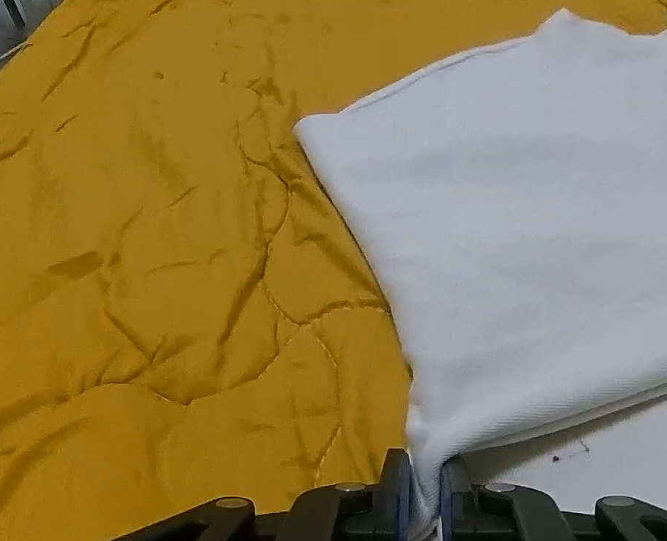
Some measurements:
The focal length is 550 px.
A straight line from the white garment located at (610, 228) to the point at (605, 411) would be 7.8 cm long.
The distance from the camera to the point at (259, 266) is 23.1 cm.
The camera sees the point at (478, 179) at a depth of 22.8 cm.
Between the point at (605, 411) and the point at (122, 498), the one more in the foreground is the point at (605, 411).
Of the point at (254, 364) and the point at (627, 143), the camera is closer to the point at (254, 364).
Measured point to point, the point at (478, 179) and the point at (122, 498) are 18.9 cm apart.
